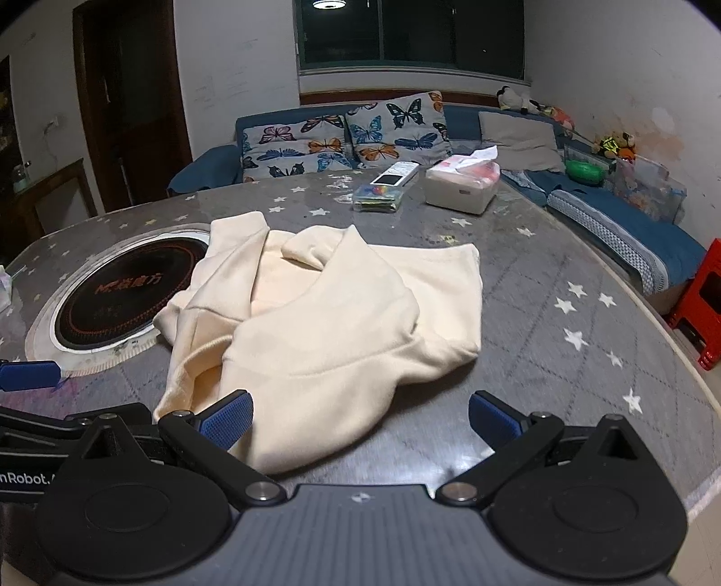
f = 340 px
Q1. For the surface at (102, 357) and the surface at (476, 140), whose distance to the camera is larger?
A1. surface at (476, 140)

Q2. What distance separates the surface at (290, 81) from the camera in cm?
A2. 175.2

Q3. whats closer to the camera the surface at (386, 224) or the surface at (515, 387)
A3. surface at (515, 387)

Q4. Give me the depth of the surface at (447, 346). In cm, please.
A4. 20.2

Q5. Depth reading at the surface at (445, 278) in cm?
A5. 29.0

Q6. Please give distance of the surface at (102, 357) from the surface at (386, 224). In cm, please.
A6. 36.1

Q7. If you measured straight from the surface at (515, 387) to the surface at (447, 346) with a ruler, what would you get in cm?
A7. 6.3

